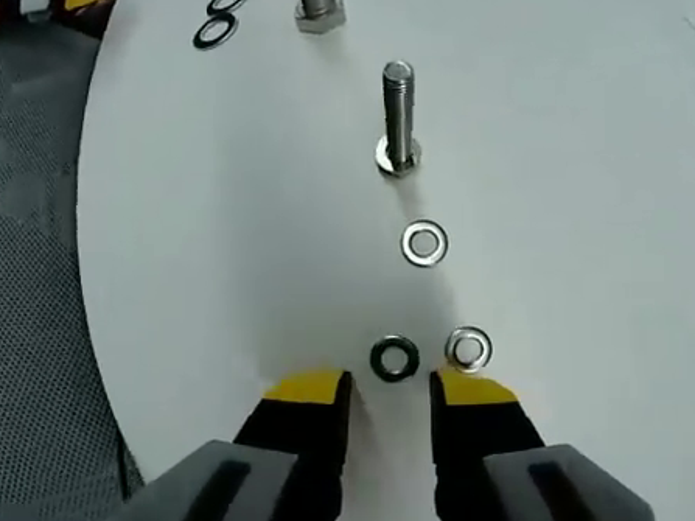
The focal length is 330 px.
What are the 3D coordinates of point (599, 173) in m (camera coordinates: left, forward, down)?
(-0.124, 0.123, -0.040)

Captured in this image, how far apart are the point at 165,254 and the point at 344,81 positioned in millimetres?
128

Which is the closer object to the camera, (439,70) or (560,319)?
(560,319)

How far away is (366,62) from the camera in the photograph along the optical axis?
149 millimetres

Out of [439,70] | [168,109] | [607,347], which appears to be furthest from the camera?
[168,109]

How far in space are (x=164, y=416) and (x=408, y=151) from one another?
178mm

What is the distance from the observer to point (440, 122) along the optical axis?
0.14 meters

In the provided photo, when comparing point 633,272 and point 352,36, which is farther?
point 352,36

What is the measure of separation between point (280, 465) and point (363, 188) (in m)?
0.11

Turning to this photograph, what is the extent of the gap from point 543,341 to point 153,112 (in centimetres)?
25.2

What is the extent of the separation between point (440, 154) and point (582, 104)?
92 millimetres

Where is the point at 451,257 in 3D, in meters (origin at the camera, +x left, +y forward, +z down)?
(-0.043, 0.130, -0.001)

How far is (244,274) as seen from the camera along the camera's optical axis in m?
0.14

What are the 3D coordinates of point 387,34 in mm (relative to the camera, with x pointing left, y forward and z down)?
(-20, 150, -125)

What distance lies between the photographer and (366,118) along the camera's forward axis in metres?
0.14

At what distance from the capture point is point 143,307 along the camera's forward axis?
15.0 centimetres

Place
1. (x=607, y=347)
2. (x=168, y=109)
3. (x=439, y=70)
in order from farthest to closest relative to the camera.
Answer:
1. (x=168, y=109)
2. (x=439, y=70)
3. (x=607, y=347)

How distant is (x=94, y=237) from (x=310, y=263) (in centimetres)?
15.0

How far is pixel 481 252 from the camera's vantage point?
12.8 cm

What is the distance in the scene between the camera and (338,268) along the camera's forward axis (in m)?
0.14

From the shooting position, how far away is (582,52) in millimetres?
131

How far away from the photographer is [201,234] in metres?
0.15
